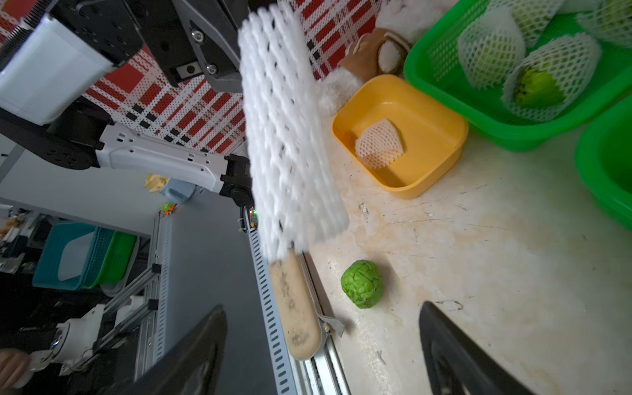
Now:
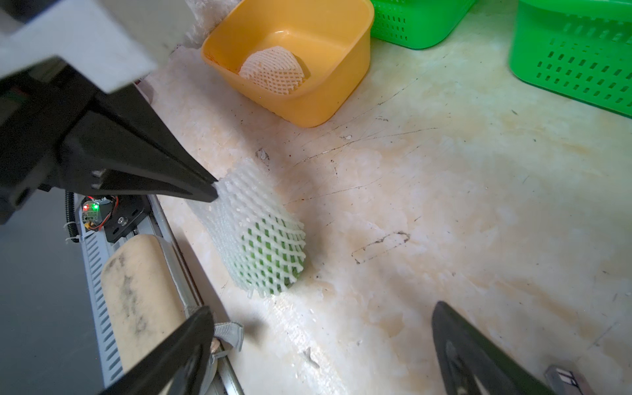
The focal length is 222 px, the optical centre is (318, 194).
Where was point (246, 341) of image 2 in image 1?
[344, 333]
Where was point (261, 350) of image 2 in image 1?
[351, 340]
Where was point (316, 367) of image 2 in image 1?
[384, 363]
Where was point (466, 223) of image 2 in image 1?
[510, 313]
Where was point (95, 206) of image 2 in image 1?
[255, 214]
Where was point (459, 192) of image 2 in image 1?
[511, 288]
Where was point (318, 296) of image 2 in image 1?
[391, 322]
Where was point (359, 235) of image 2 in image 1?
[426, 292]
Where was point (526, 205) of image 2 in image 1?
[565, 318]
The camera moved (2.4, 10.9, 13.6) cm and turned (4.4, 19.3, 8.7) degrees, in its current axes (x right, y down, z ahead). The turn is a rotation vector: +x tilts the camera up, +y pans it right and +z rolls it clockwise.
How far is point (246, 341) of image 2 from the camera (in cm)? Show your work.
Match in image 1: (344, 333)
Lens distortion: small, but non-square pixels can throw off triangulation
Depth by eye ~ 21.7 cm
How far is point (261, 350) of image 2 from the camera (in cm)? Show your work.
Match in image 1: (351, 340)
Lens distortion: small, but non-square pixels can throw off triangulation
Depth by eye ~ 21.0 cm
